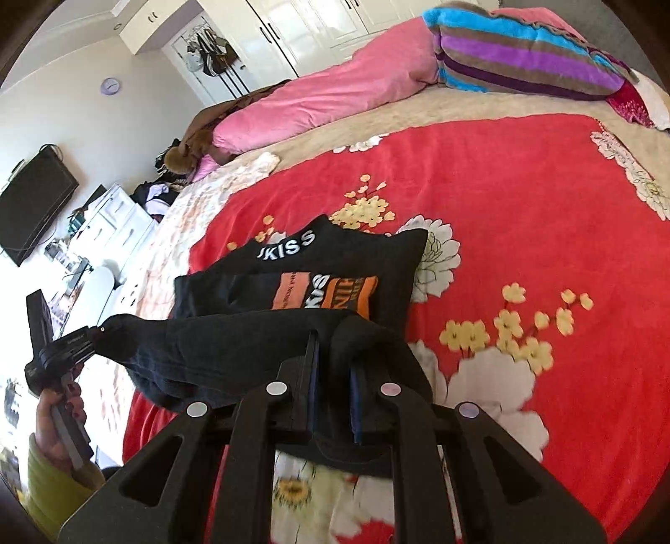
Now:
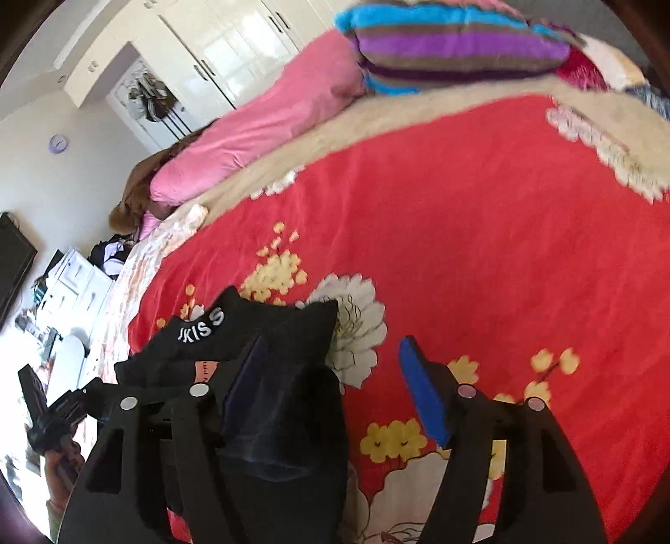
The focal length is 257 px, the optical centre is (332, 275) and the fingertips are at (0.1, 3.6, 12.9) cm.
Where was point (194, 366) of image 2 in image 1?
[279, 277]
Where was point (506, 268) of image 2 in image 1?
[545, 235]
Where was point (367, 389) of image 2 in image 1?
[445, 297]
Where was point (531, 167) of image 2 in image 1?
[571, 172]
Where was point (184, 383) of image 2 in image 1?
[265, 294]
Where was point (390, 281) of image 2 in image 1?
[463, 229]
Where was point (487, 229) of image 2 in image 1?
[534, 207]
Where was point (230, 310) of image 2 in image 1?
[322, 233]
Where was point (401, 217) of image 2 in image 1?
[473, 186]
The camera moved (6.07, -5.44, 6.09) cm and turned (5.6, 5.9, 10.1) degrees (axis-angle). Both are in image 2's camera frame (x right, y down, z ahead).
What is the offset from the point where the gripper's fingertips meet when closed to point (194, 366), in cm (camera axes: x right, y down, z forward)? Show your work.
Match in image 1: (279, 277)
Lens distortion: too large to triangulate
Estimated depth ≈ 24.2 cm
Right of the camera ≈ -15.4 cm
Down from the camera ≈ 10.1 cm
Offset = (right, down, depth) - fingertips = (-15.4, 10.1, 24.2) - (0.1, 3.6, 12.9) = (-15.5, 6.5, 11.3) cm
Between the fingers? no
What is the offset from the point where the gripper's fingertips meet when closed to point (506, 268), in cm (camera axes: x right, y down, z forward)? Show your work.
Match in image 1: (545, 235)
Lens distortion: too large to triangulate
Estimated depth ≈ 16.3 cm
Right of the camera ≈ 13.2 cm
Down from the camera ≈ -0.5 cm
Offset = (right, down, depth) - fingertips = (13.2, -0.5, 16.3) - (0.1, 3.6, 12.9) = (13.1, -4.1, 3.4) cm
Between the fingers? no
